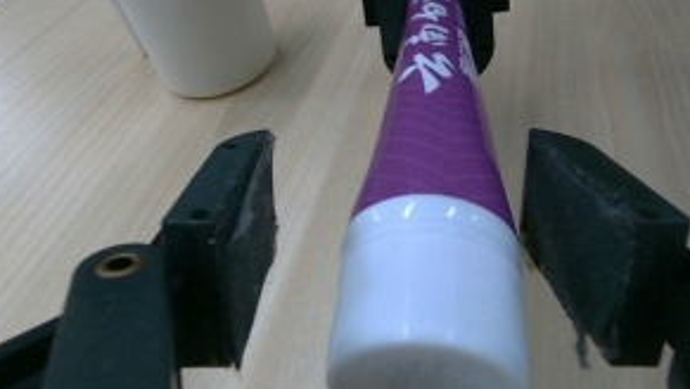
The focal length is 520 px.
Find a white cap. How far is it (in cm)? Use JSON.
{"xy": [430, 352], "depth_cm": 6.3}
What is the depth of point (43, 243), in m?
0.228
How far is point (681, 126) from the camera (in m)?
0.210
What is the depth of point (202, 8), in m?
0.250
